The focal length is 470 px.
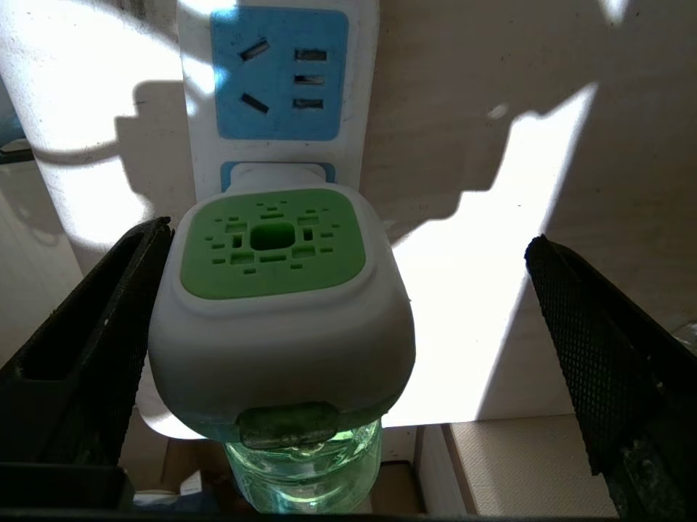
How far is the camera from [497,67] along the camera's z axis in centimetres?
15.2

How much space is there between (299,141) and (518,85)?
7.4 centimetres

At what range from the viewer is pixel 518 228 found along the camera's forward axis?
19.2cm

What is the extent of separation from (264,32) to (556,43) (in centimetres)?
9.0

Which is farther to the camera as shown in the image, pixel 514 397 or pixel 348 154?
pixel 514 397

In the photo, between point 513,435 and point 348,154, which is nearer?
point 348,154

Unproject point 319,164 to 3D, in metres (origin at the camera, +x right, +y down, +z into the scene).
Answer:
(-0.010, -0.031, 0.152)

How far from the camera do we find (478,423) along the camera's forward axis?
0.272m

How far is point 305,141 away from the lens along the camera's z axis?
0.487 feet

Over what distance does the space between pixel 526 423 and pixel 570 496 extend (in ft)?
0.135

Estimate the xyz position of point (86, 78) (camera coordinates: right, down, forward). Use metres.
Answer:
(-0.081, -0.056, 0.138)

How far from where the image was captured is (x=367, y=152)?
0.164 metres

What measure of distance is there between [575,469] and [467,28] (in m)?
0.227

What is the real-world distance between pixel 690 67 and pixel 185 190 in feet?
0.572

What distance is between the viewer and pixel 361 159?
16.5 cm

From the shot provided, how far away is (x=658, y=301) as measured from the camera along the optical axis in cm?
22.5

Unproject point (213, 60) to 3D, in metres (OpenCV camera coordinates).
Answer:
(-0.039, -0.058, 0.132)

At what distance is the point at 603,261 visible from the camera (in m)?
0.205

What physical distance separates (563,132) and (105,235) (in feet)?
0.563

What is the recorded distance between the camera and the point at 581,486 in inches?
9.77
